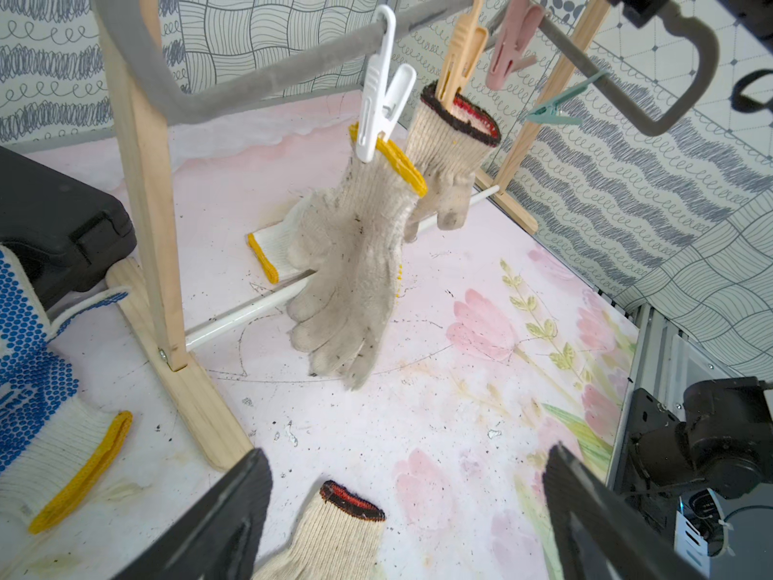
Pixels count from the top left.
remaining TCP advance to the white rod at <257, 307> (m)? 0.219 m
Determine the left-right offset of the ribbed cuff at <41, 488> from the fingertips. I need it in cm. Left by 24.7 cm
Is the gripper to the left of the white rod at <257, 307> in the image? No
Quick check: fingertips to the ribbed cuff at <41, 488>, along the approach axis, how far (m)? 0.075 m
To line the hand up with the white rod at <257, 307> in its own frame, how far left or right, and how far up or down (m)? Left by 0.151 m, down by 0.081 m
